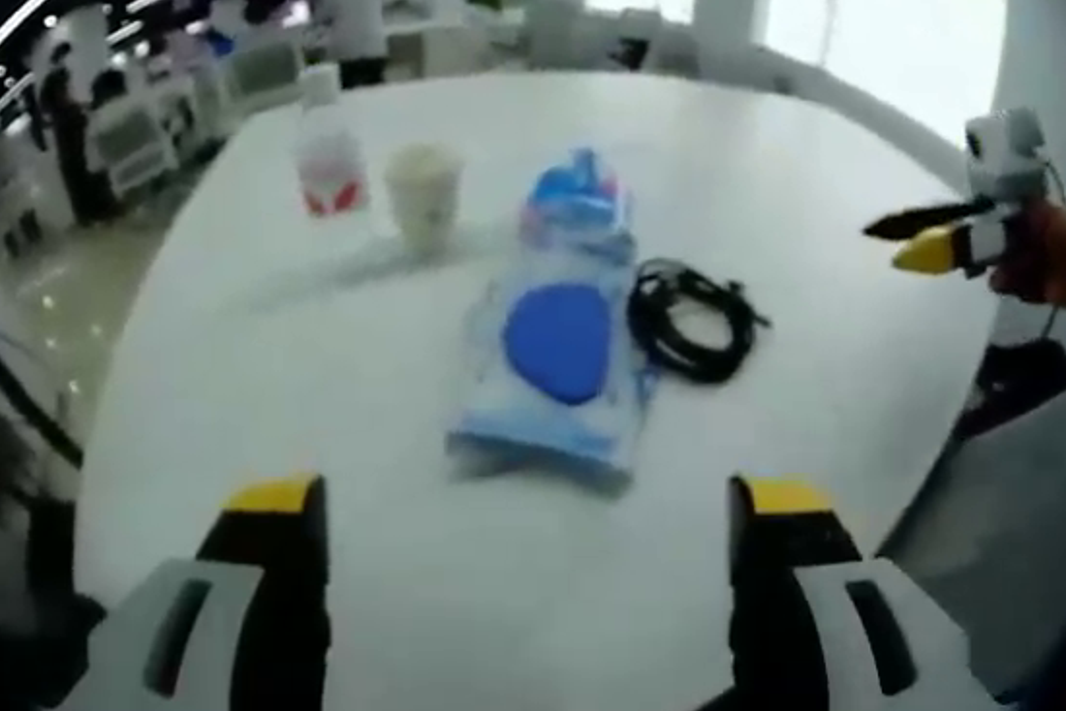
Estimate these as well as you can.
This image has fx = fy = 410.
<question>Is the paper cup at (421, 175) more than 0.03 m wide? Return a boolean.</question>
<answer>True</answer>
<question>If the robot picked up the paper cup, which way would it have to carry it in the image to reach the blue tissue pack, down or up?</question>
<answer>Down.</answer>
